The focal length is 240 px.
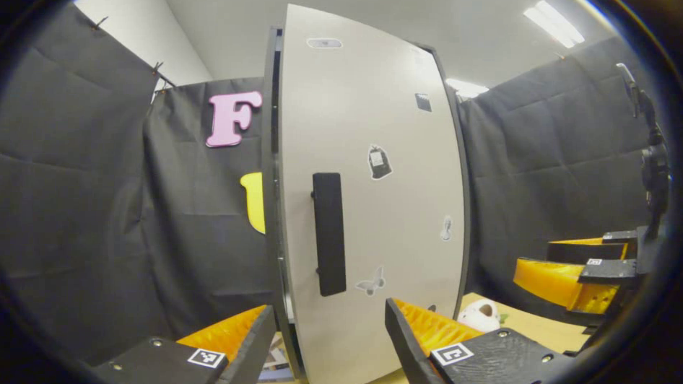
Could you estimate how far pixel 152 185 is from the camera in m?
0.82

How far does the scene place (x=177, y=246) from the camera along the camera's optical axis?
824 mm

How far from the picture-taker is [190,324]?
2.602 ft

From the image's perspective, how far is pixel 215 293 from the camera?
0.84m

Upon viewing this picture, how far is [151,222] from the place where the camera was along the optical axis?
79.1cm

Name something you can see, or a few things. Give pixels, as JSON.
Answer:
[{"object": "black vertical handle", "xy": [330, 235]}, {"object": "tall grey cabinet door", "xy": [380, 209]}]

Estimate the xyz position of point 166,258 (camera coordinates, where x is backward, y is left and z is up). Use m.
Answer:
(-0.803, 0.800, -0.367)

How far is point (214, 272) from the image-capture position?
0.85 meters

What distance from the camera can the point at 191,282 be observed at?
82.4 cm

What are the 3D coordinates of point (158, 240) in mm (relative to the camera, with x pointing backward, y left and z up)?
(-801, 838, -267)

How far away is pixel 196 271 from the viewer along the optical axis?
832 mm
